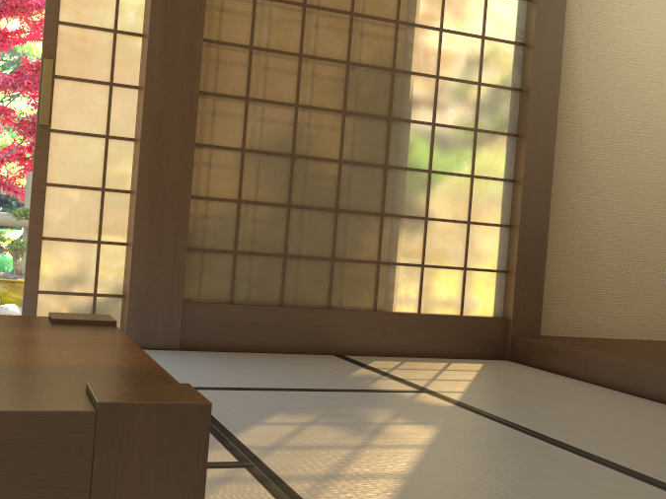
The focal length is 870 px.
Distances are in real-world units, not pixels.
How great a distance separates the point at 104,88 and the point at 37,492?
342 cm

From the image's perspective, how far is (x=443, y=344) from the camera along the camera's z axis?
463 cm

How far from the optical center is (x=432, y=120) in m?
4.62

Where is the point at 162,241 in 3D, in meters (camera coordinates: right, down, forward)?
(-0.79, -0.04, 4.04)

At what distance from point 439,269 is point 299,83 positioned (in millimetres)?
1230

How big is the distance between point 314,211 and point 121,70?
3.77 ft

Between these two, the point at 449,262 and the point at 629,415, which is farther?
the point at 449,262

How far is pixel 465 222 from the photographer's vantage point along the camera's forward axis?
4702 millimetres

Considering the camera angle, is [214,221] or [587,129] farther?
[587,129]

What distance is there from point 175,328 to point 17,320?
2295 millimetres

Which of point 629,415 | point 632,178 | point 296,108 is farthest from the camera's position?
point 632,178

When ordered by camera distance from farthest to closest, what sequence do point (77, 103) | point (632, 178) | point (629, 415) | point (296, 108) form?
point (632, 178) > point (296, 108) > point (77, 103) > point (629, 415)

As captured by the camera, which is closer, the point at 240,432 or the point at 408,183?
the point at 240,432

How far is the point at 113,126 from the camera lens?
4.14 meters

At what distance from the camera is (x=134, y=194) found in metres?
4.03

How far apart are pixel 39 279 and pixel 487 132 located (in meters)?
2.43

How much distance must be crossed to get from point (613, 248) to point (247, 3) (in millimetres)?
2482

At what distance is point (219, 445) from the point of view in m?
2.28

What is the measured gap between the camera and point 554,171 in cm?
488

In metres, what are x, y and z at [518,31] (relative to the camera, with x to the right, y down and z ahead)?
(1.01, -1.20, 4.79)

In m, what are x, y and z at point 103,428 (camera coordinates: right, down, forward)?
(-0.26, 0.20, 0.97)

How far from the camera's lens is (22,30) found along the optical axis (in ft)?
25.0

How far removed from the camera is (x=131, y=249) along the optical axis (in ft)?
13.1
